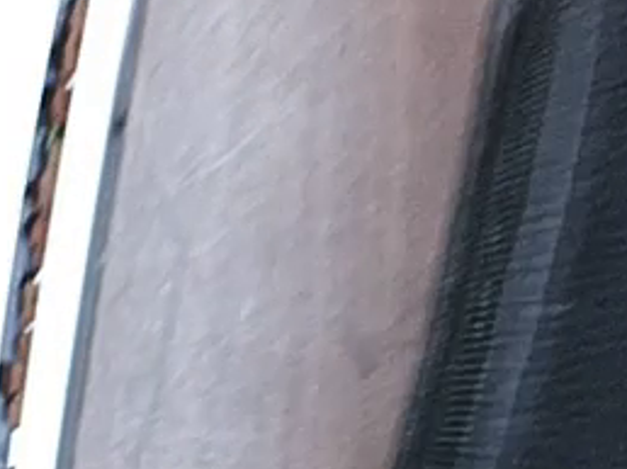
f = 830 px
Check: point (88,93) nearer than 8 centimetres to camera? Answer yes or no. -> No
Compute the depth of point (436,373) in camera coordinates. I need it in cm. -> Approximately 15.9 centimetres
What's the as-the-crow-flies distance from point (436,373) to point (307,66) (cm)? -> Approximately 6.7 centimetres
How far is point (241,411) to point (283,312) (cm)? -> Approximately 2.2 centimetres
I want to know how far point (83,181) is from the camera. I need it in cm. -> Approximately 17.5 centimetres
